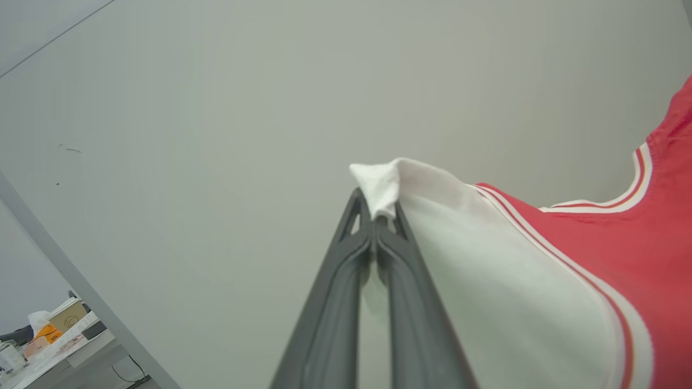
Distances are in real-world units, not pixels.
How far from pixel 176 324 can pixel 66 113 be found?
14.86 inches

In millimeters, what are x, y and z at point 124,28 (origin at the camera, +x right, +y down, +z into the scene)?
(-325, -245, 428)

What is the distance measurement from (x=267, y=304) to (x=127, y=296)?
0.229 meters

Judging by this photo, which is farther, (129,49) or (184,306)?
(184,306)

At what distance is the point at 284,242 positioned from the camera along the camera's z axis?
1.665 feet

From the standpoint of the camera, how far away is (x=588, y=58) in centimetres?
46.2

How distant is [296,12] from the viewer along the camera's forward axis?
1.421 feet

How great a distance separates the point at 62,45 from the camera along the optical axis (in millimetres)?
430

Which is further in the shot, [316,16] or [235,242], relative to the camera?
[235,242]

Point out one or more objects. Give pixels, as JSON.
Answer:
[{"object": "striped neckline", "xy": [636, 180]}, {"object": "cluttered desk", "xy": [47, 346]}]

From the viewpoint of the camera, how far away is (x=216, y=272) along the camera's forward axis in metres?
0.513

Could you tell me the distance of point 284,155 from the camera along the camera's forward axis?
0.476m

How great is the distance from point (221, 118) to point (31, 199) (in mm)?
329

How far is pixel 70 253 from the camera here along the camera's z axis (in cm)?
49.4

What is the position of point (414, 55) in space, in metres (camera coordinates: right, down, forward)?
(0.107, -0.218, 0.453)

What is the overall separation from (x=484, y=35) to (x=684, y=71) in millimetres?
399

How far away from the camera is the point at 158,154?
1.534 feet
